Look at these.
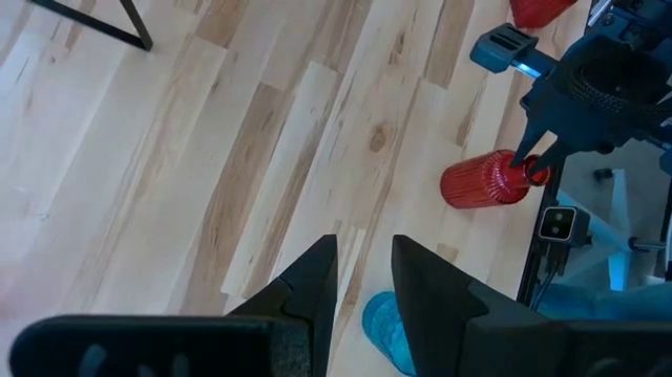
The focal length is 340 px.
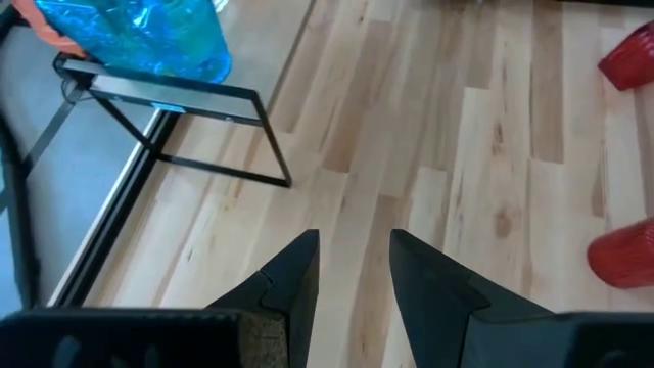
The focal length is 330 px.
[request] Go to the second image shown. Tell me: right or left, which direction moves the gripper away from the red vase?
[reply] left
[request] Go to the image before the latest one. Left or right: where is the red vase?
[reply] right
